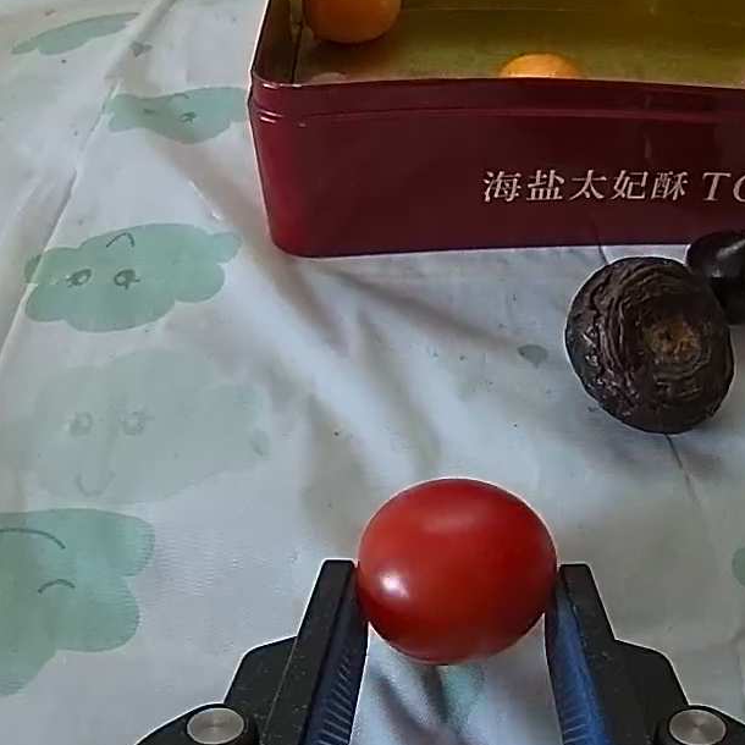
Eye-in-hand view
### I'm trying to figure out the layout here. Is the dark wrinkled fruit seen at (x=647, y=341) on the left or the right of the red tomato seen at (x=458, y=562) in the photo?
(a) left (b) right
(b)

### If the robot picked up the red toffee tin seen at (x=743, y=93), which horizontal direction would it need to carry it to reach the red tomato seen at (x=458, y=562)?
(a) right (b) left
(b)

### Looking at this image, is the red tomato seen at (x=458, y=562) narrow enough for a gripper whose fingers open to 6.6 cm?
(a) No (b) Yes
(b)

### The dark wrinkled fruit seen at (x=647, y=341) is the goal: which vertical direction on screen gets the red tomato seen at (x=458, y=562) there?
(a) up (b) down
(a)

